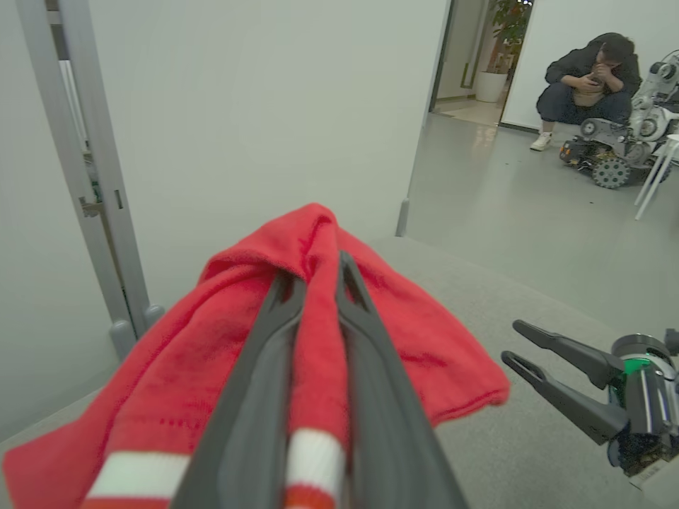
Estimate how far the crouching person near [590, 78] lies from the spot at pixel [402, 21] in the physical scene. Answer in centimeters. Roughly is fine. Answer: 285 cm
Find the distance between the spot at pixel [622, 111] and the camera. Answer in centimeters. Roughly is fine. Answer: That's 272 cm.
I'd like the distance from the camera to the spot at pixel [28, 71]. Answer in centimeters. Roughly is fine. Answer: About 39 cm.
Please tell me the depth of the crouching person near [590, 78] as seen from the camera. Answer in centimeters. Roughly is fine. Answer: The camera is 287 cm from the crouching person near [590, 78].
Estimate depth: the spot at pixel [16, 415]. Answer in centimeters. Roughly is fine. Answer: About 55 cm from the camera.
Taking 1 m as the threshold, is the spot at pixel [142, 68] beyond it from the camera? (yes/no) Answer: No.
